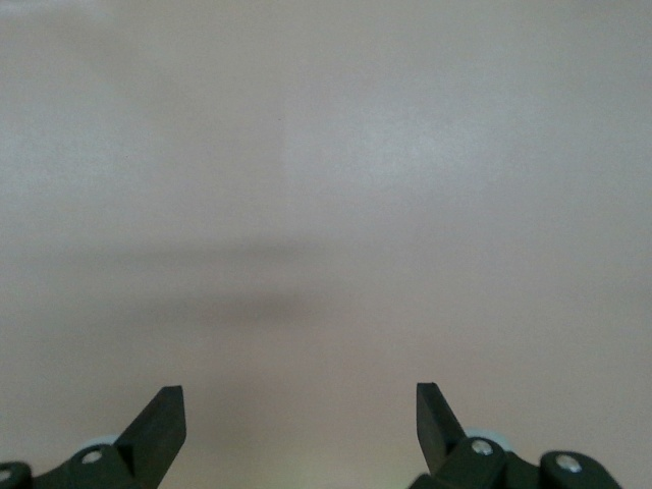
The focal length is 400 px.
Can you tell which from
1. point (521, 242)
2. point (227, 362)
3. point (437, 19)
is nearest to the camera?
point (437, 19)

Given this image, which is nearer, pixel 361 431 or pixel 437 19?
pixel 437 19

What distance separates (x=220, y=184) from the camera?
62.8 centimetres

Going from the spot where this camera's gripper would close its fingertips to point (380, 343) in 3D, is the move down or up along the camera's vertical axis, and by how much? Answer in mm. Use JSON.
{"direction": "down", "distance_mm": 103}

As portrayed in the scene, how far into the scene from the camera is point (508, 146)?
60.6 centimetres

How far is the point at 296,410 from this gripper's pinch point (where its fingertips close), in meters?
0.563

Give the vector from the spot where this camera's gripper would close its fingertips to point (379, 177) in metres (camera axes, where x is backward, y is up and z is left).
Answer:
(-0.455, 0.167, -0.091)

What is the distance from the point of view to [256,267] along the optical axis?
25.39 inches

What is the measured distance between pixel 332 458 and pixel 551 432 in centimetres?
38.0

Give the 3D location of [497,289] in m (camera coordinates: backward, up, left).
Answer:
(-0.638, -0.071, -0.275)

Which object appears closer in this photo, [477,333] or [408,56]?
[408,56]

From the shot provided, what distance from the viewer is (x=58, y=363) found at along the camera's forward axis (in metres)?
0.680

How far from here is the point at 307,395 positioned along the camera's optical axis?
674 mm

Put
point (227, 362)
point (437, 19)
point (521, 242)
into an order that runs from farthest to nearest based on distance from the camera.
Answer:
point (227, 362), point (521, 242), point (437, 19)

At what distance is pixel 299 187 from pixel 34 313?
19.84 inches

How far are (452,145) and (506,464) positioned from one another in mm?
570

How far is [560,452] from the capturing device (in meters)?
0.104

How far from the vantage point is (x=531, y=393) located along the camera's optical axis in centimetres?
66.1

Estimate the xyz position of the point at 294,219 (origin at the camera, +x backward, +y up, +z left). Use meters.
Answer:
(-0.632, 0.042, 0.054)

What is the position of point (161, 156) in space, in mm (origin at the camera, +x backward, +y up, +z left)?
(-624, 143, 266)

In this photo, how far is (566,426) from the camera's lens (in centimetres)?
66.8

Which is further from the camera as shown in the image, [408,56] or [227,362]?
[227,362]

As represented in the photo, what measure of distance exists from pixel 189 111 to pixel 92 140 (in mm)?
166

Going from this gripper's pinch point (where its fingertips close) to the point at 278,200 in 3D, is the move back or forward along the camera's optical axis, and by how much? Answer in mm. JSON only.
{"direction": "forward", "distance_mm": 465}

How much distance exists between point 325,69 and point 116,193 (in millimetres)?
387

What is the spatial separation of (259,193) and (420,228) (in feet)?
0.860

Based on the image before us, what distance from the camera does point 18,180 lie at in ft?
2.089
